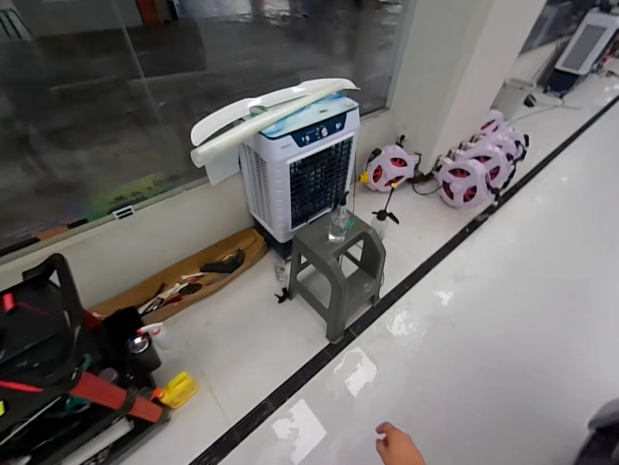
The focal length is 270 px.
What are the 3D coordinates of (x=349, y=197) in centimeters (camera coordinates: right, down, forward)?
(29.1, -25.3, 196.8)

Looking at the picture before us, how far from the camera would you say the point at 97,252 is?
1.448m

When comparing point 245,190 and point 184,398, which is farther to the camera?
point 245,190

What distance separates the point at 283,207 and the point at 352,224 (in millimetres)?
396

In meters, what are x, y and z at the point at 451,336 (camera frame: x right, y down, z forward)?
(1.017, 0.744, 1.922)

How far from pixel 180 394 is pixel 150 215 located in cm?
97.3

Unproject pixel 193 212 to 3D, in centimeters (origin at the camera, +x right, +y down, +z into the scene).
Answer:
(-75.6, -13.3, 175.1)

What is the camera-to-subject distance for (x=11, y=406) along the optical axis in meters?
0.668

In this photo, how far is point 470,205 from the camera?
237.2 centimetres

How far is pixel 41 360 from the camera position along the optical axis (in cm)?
74.7

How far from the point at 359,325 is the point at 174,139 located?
182.8 centimetres

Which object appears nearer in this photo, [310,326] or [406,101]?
[310,326]

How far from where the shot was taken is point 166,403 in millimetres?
1250

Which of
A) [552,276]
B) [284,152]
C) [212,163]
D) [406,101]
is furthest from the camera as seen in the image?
[406,101]

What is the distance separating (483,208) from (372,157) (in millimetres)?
1058

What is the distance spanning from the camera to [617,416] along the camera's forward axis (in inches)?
40.11

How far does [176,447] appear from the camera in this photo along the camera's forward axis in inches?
52.57

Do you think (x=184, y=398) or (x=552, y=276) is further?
(x=552, y=276)

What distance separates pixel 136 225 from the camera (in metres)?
1.546

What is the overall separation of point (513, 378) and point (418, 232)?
45.67 inches

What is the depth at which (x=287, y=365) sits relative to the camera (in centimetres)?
160.7

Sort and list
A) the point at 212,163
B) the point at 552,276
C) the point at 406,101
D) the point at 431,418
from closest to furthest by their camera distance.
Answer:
the point at 212,163 → the point at 431,418 → the point at 552,276 → the point at 406,101

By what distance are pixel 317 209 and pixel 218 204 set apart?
66.7cm
